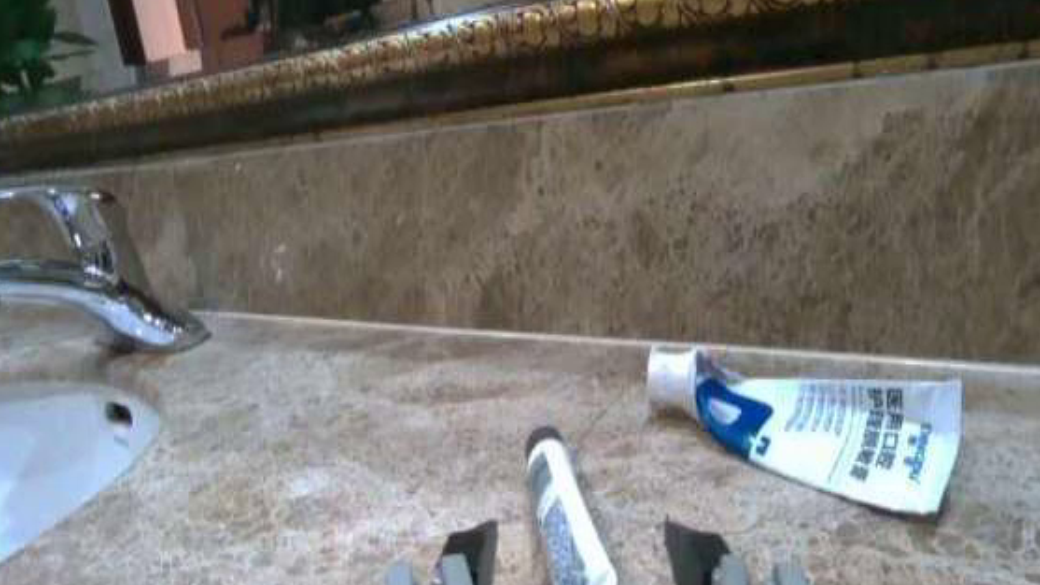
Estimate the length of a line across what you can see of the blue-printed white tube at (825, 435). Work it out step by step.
Real size ≈ 11.8 cm
Opposite edges: (692, 420), (959, 451)
Size in pixels = sqrt((959 - 692)^2 + (451 - 420)^2) = 269 px
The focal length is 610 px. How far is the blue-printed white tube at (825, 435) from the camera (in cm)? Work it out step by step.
Distance from the camera = focal length * real size / size in pixels = 610 * 11.8 / 269 = 26.8 cm
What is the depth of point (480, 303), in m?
0.485
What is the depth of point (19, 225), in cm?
62.8
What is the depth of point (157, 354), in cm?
56.2
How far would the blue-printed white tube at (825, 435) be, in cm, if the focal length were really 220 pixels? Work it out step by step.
Distance from the camera = focal length * real size / size in pixels = 220 * 11.8 / 269 = 9.7 cm
